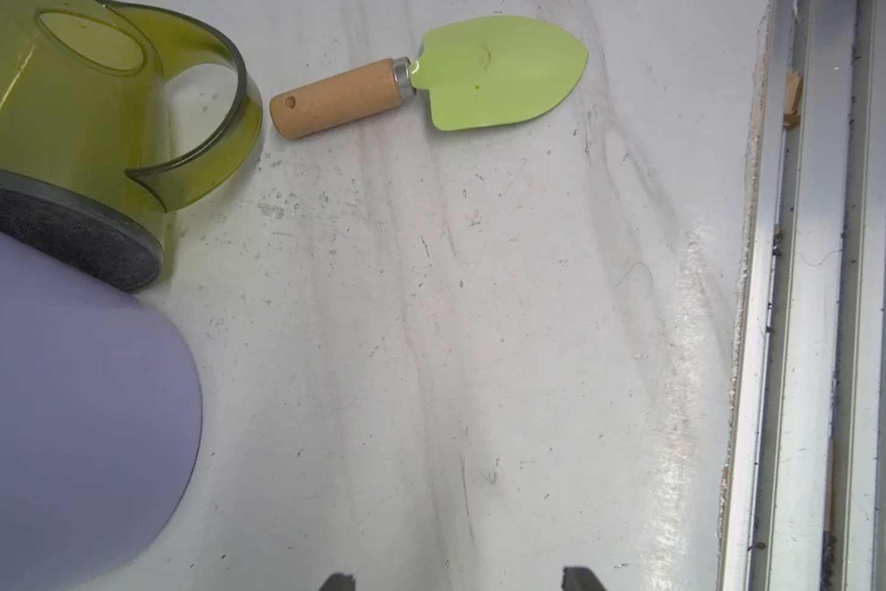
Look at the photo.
- Which direction would be a mistaken instruction for sliding from the bright green blade over to the wooden handle in this image, right or left?
= right
- To line the wooden handle up horizontally with the bright green blade in the image, which way should it not slide, left or right?
= left
